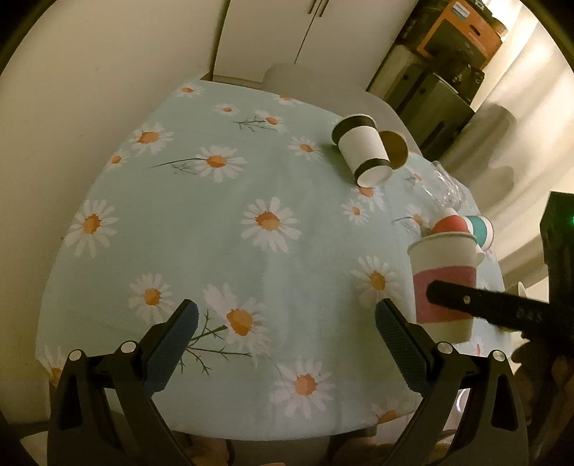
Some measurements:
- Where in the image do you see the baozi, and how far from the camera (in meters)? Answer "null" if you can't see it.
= null
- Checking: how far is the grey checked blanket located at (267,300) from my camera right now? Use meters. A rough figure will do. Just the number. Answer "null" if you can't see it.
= null
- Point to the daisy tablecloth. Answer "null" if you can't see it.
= (215,215)
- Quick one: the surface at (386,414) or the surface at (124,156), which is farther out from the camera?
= surface at (124,156)
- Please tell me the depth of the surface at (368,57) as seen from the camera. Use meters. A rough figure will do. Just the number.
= 0.96
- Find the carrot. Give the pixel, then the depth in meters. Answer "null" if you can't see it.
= null
